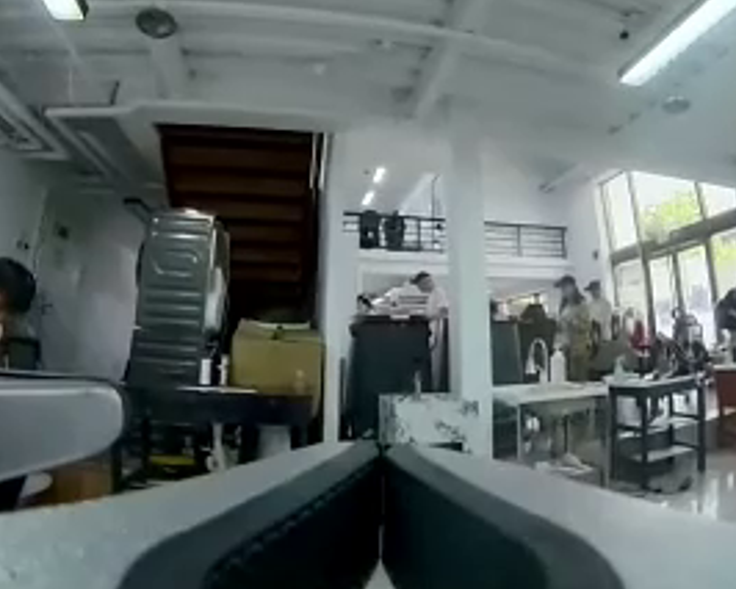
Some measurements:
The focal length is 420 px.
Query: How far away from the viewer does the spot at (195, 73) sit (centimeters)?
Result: Close to 253.4cm.
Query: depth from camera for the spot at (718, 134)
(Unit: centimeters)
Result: Close to 299.0cm.
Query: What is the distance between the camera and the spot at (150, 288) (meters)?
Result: I'd say 2.687m.
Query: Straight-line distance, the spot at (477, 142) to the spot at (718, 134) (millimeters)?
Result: About 2468mm.
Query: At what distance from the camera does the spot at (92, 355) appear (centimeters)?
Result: The spot at (92, 355) sits about 431.5cm away.
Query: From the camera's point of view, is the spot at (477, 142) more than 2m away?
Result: yes
